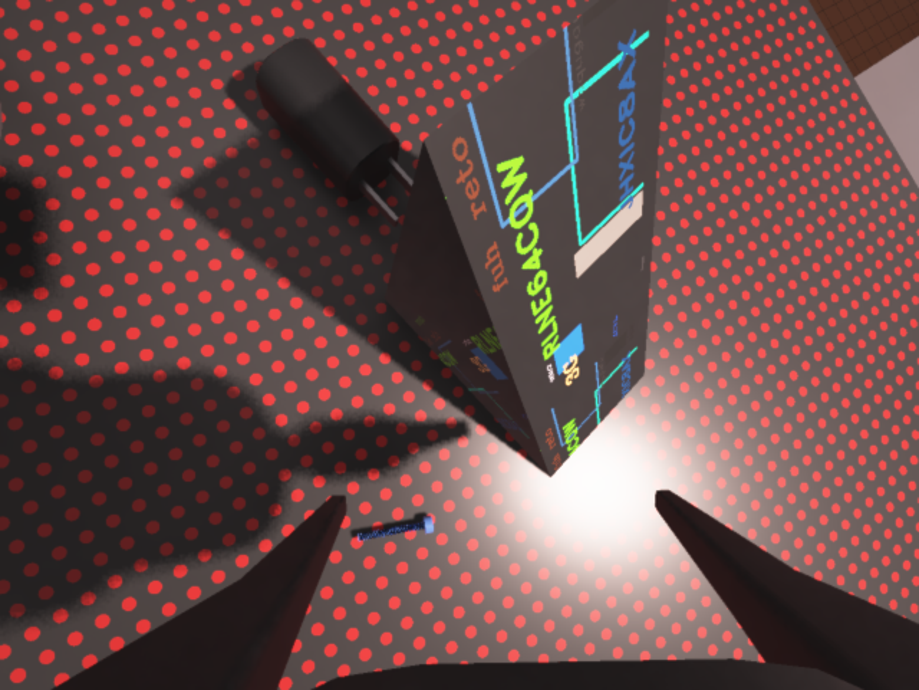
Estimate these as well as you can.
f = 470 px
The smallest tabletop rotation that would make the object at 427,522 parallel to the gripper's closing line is 6°.
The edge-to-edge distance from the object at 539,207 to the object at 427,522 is 4.1 centimeters.
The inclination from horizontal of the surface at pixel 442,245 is 90°.
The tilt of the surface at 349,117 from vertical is 88°.
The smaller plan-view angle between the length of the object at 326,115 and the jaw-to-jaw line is 47°.
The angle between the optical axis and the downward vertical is 13°.
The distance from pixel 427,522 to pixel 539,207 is 11.5 centimeters.
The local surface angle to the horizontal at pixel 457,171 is 50°.
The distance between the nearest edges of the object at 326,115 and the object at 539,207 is 1.5 centimeters.
